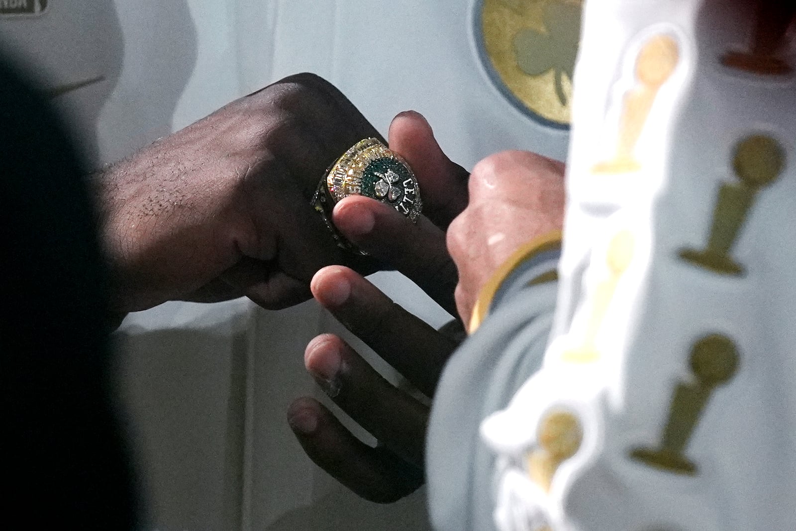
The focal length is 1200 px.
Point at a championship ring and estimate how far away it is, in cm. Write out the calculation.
Location: (368, 182)
Endpoints: (313, 196), (414, 174)
Size in the image = √((414 - 313)² + (196 - 174)²) = 103 px
Real size ≈ 4.5 cm
Depth = focal length × real size / size in the image = 1200 × 4.5 / 103 = 52.4 cm
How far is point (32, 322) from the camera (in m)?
0.516
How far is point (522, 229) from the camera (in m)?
0.446
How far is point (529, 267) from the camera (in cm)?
41.2
